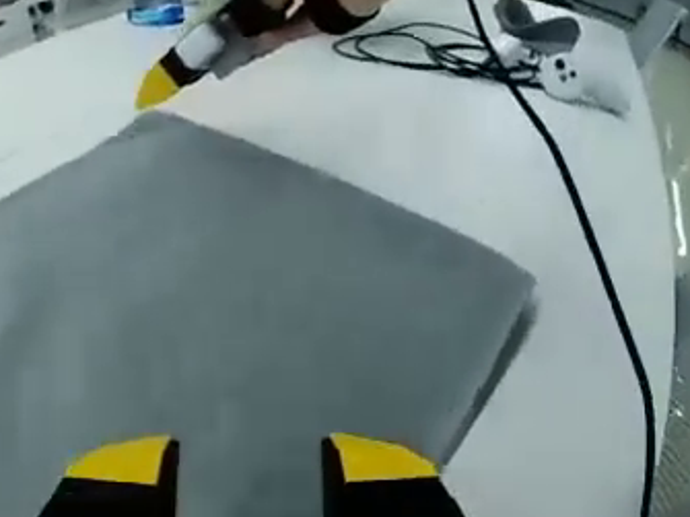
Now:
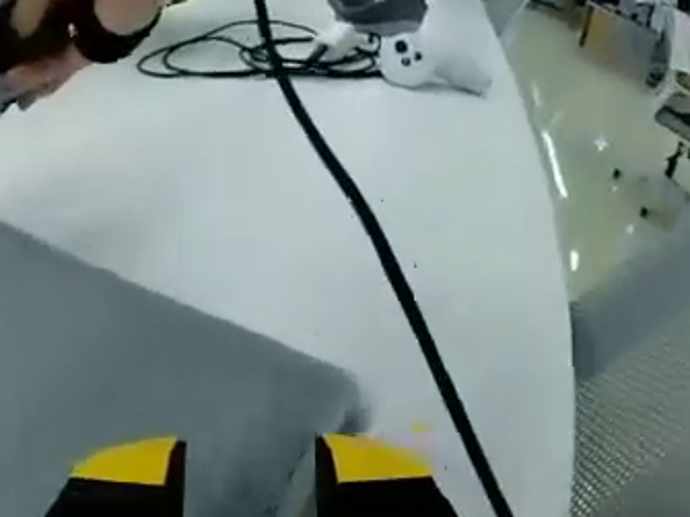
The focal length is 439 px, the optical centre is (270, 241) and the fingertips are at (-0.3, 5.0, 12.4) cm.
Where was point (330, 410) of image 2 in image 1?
[517, 301]
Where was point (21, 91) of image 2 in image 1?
[262, 51]
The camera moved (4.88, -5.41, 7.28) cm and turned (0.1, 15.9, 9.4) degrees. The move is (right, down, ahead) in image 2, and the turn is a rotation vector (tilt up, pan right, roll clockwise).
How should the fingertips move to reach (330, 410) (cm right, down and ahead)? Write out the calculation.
Match in image 1: (517, 301)
Lens distortion: large, but it has little effect on this depth
Without the rotation = (517, 301) rotated by (-0.1, -15.9, -9.4) degrees = (381, 268)
Parallax in y = 268 - 410 = -142 px
Pixels from centre = 268 - 241 = 27 px
Depth = (focal length * move down - pixels from centre * move ahead) / parallax = (439 * (-5.41) - 27 * 7.28) / (-142) = (-2374.99 - 196.56) / (-142) = -2571.55 / (-142) = 18.1 cm
Right of the camera ≈ 2.6 cm
Down from the camera ≈ 7.4 cm
From the fingertips = (right, down, depth) - fingertips = (2.6, 7.4, 18.1) - (-0.3, 5.0, 12.4) = (2.9, 2.4, 5.7) cm
If I closed now, would that point be between the fingertips? no
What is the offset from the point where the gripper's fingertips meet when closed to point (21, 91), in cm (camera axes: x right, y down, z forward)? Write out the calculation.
Match in image 1: (262, 51)
Lens distortion: too large to triangulate
Depth ≈ 20.3 cm
Right of the camera ≈ -13.7 cm
Down from the camera ≈ -8.3 cm
From the fingertips = (right, down, depth) - fingertips = (-13.7, -8.3, 20.3) - (-0.3, 5.0, 12.4) = (-13.4, -13.3, 7.9) cm
If I closed now, would that point be between the fingertips? no
